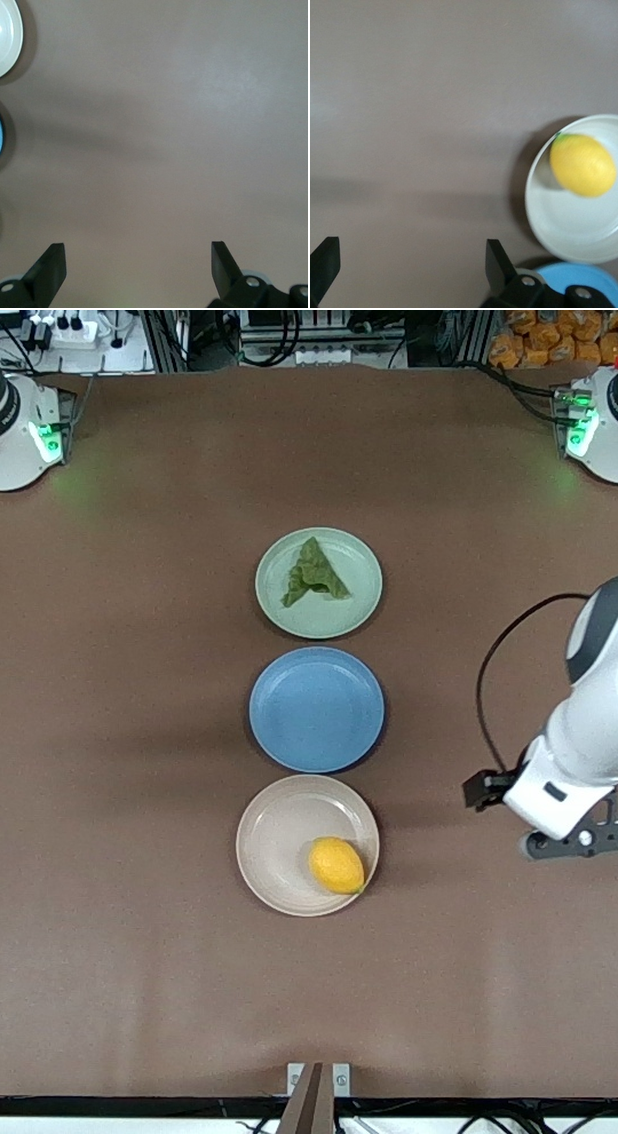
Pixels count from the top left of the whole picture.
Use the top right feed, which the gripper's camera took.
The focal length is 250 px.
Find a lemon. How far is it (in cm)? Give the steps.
Position in the image: (583, 165)
Opposite edges: (569, 190), (595, 139)
Size in pixels = √((595 − 569)² + (190 − 139)²) = 57 px
Real size ≈ 6.4 cm
Distance = focal length × real size / size in pixels = 250 × 6.4 / 57 = 28.1 cm
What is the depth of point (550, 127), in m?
0.320
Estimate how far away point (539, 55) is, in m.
0.308
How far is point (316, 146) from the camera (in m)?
0.294
